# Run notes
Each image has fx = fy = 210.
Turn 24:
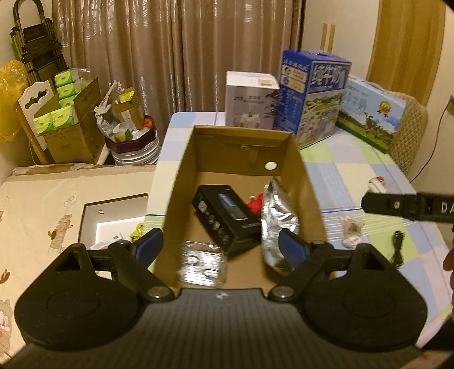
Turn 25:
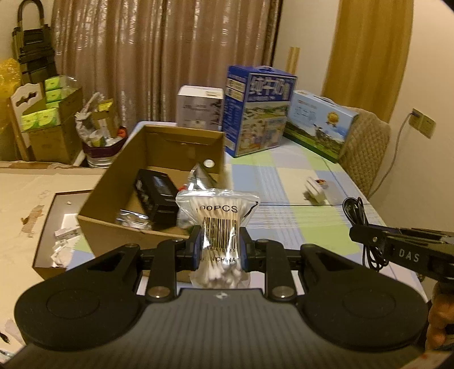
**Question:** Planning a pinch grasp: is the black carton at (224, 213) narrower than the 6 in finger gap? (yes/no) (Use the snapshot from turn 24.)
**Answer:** Yes.

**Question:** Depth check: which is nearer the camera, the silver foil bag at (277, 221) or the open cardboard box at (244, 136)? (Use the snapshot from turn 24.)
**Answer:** Looks like the silver foil bag.

